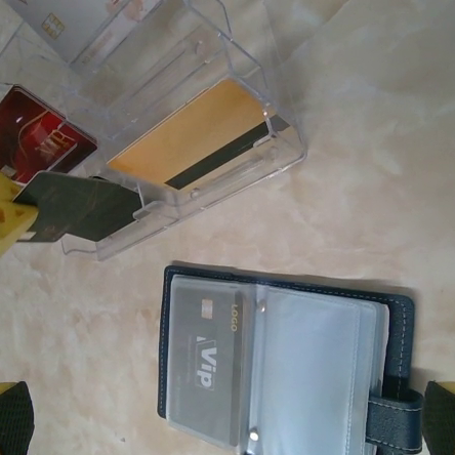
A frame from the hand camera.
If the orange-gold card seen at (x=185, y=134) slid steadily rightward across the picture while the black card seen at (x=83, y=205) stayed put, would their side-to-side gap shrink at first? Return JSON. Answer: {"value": "no"}
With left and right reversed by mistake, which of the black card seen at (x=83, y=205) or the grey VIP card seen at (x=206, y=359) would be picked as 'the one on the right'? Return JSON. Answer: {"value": "the black card"}
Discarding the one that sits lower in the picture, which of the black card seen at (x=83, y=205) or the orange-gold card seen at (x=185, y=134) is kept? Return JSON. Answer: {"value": "the orange-gold card"}
